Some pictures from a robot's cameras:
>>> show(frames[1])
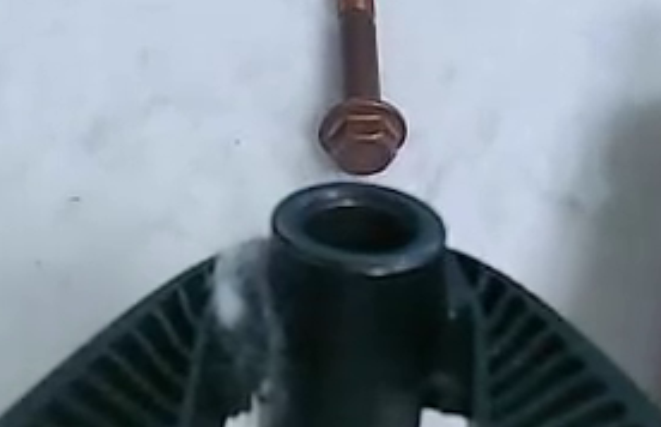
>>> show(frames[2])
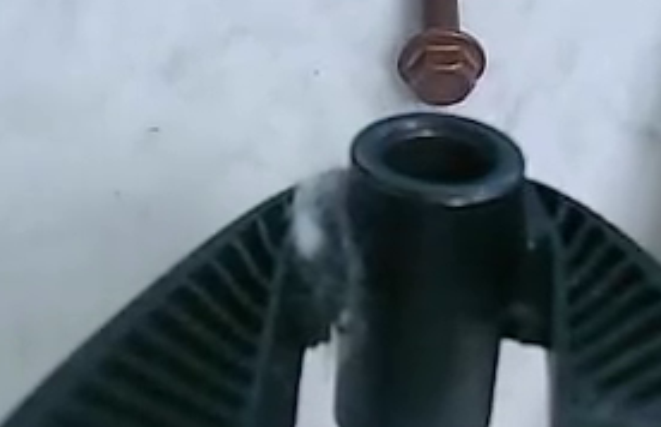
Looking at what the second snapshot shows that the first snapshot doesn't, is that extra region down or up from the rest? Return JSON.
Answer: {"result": "down"}
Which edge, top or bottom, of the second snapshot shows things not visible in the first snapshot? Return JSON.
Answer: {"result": "bottom"}
